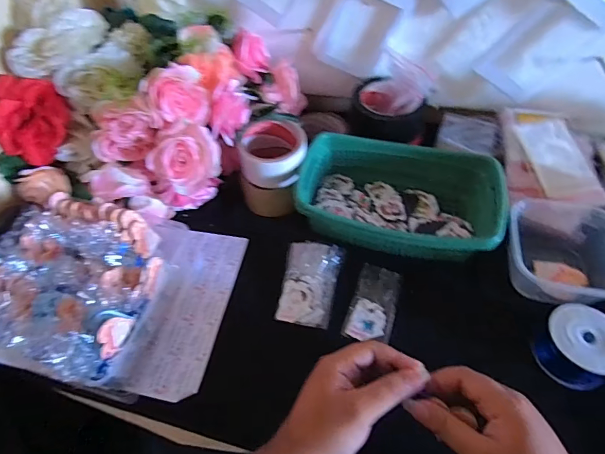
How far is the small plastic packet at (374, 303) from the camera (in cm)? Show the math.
Edges: (385, 268), (362, 341)
Real size ≈ 9.1 cm
Size in pixels = √((385 - 362)² + (341 - 268)²) = 77 px
Focal length ≈ 410 px
Depth = focal length × real size / size in pixels = 410 × 9.1 / 77 = 48.5 cm
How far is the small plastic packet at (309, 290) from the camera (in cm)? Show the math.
Edges: (318, 242), (300, 325)
Real size ≈ 10.4 cm
Size in pixels = √((318 - 300)² + (325 - 242)²) = 85 px
Depth = focal length × real size / size in pixels = 410 × 10.4 / 85 = 50.2 cm
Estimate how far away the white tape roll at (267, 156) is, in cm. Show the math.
Edges: (270, 118), (270, 189)
Real size ≈ 9.7 cm
Size in pixels = 189 - 118 = 71 px
Depth = focal length × real size / size in pixels = 410 × 9.7 / 71 = 56.0 cm
